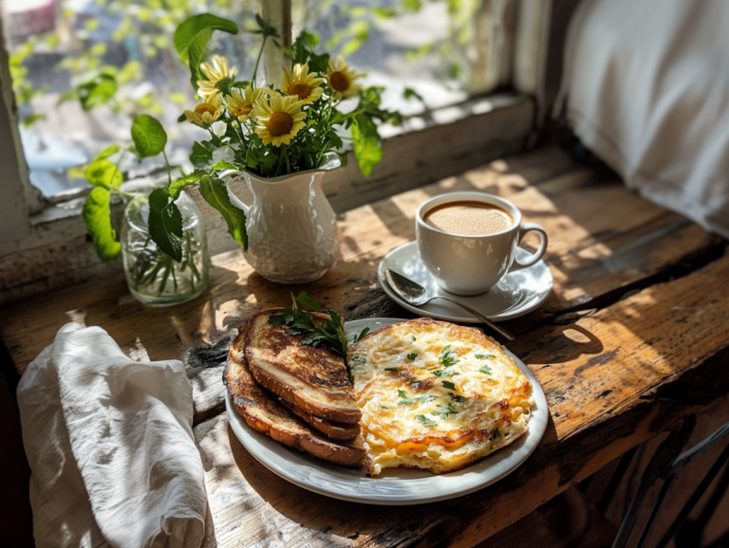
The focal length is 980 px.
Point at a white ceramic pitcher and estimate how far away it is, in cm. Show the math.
Position in the image: (289, 225)
Endpoints: (281, 176), (300, 283)
Size in the image = sqrt((300 - 281)^2 + (283 - 176)^2) = 109 px
Actual size ≈ 10.3 cm
Distance from the camera = focal length * actual size / size in the image = 980 * 10.3 / 109 = 92.6 cm
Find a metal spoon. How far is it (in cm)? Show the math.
Position in the image: (423, 298)
Endpoints: (384, 277), (513, 335)
Size in the image = sqrt((513 - 384)^2 + (335 - 277)^2) = 141 px
Actual size ≈ 13.4 cm
Distance from the camera = focal length * actual size / size in the image = 980 * 13.4 / 141 = 93.1 cm
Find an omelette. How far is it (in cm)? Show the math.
Position in the image: (437, 395)
Endpoints: (355, 384), (530, 409)
Size in the image = sqrt((530 - 355)^2 + (409 - 384)^2) = 177 px
Actual size ≈ 14.1 cm
Distance from the camera = focal length * actual size / size in the image = 980 * 14.1 / 177 = 78.1 cm
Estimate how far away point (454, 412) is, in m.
0.766
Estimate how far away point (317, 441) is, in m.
0.744
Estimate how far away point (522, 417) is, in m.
0.770
